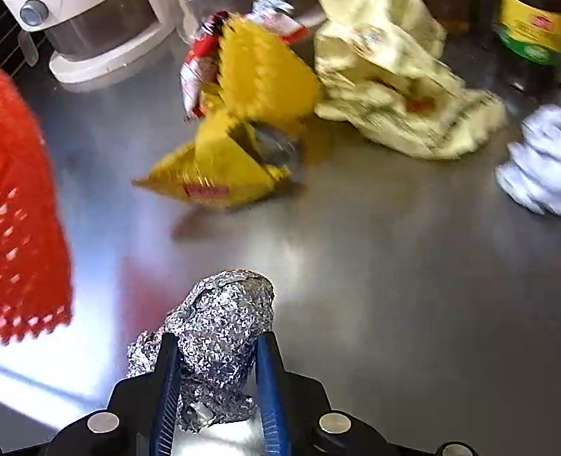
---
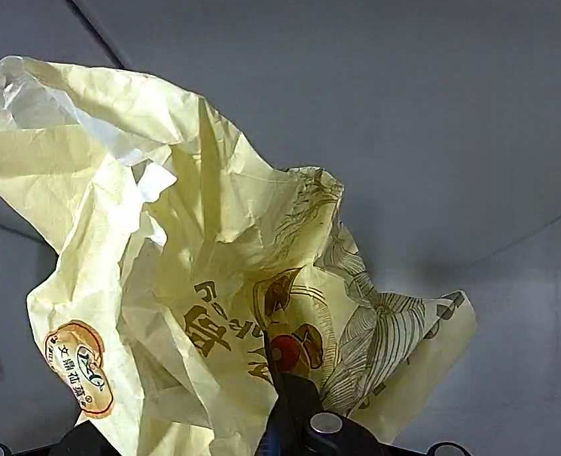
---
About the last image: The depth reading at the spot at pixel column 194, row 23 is 0.157 metres.
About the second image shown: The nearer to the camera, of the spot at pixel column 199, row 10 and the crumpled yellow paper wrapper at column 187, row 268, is the crumpled yellow paper wrapper at column 187, row 268.
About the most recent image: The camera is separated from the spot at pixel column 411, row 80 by 0.193 metres.
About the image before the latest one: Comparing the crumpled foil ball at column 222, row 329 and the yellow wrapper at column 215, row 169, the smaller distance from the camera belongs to the crumpled foil ball.
